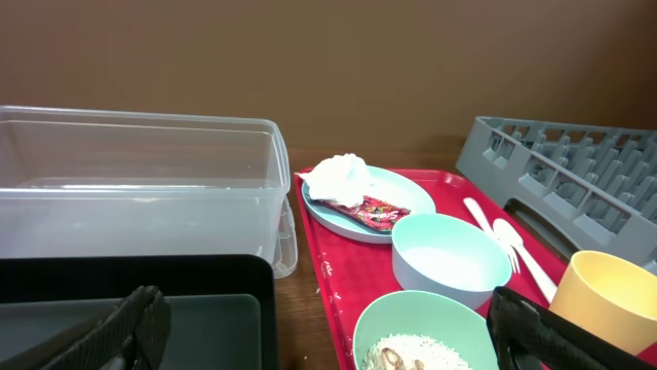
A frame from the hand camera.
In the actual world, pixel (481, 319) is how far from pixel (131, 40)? About 56.8 cm.
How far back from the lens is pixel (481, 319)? About 25.9 cm.
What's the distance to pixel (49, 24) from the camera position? About 45.5 cm.
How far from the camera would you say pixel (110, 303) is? About 28.4 cm.
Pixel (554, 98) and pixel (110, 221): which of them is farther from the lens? Pixel (554, 98).
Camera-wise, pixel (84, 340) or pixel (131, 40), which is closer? Pixel (84, 340).
